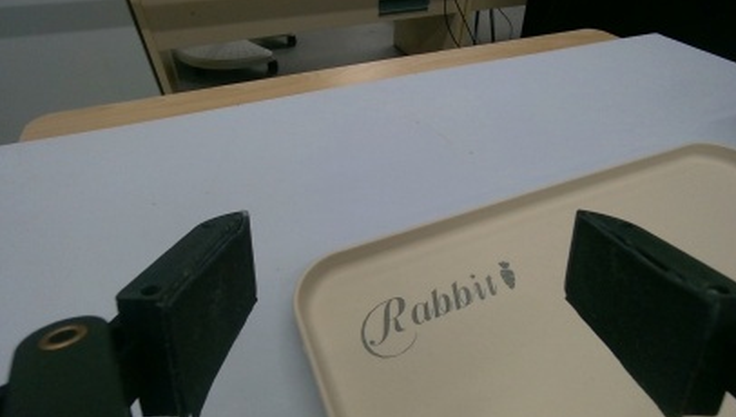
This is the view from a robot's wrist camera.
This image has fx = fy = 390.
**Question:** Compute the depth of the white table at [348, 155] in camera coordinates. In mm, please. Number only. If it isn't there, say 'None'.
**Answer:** 331

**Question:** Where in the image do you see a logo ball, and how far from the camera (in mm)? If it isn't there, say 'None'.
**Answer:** None

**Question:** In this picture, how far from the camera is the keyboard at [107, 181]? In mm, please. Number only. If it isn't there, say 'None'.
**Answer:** None

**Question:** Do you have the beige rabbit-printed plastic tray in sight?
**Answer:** Yep.

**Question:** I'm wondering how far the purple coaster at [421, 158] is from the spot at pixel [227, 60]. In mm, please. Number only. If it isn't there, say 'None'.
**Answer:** None

